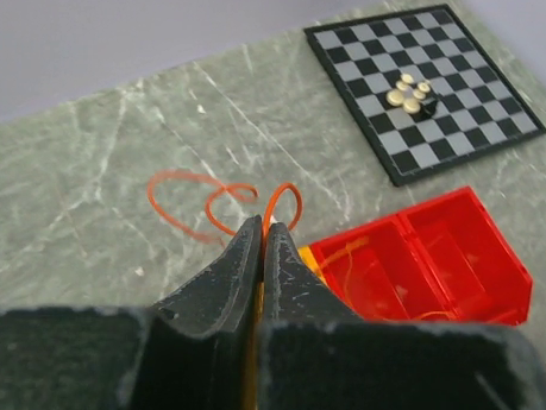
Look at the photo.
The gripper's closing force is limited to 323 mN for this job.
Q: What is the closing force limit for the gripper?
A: 323 mN
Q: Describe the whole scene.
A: The view looks down on a grey-green, marble-patterned surface, with dark gripper fingers reaching in from the bottom and a looping orange strand at their tips. A red divided container sits to the right, and a black-and-white checkered board with a few small pieces on it lies at the upper right. A plain pale area fills the background along the top.
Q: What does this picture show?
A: A dark gripper holds an orange cord-like strand above a grey-green veined surface that also has a divided container and a checkered board on it.
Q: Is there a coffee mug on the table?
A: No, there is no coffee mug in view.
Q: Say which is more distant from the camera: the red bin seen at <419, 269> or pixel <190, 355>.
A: The red bin seen at <419, 269>.
